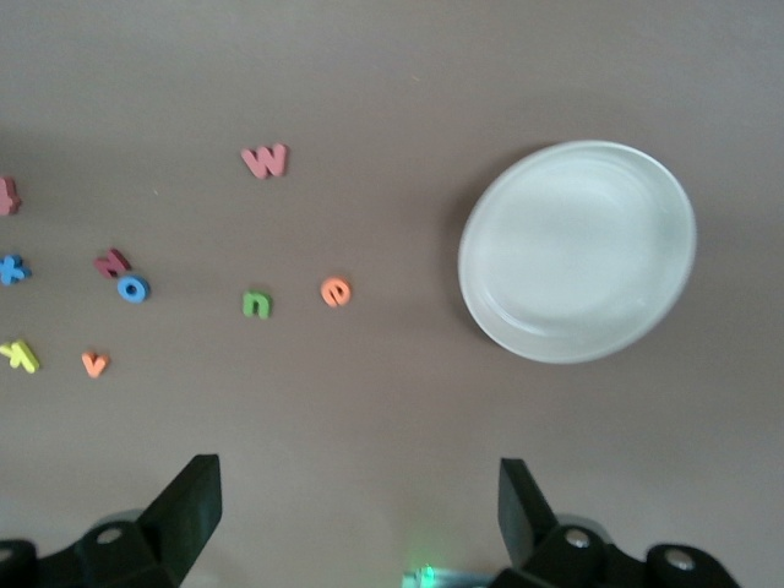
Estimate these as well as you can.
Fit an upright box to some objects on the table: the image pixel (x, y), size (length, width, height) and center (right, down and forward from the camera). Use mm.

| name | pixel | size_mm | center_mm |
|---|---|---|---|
| white plate | [580, 249] | [194, 193, 22] | [159, -32, 416] |

